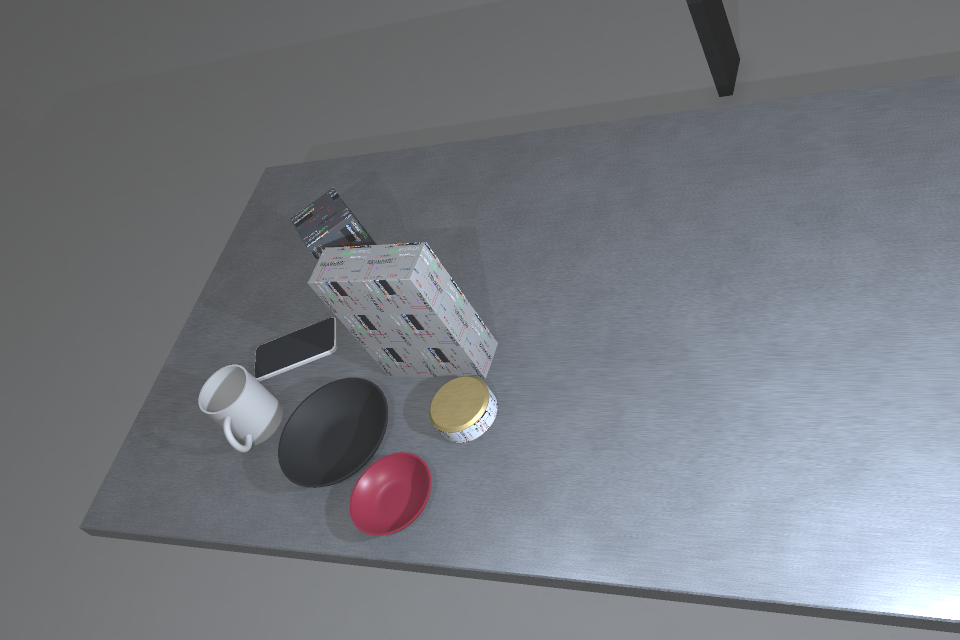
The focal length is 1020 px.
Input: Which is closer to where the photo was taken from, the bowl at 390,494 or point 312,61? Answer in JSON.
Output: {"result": "bowl at 390,494"}
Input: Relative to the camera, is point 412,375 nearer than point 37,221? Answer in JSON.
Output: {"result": true}
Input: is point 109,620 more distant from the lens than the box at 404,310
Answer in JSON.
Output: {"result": true}
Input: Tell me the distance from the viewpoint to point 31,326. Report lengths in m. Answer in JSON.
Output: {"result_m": 3.15}
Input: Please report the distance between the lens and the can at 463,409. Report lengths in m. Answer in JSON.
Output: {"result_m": 1.28}
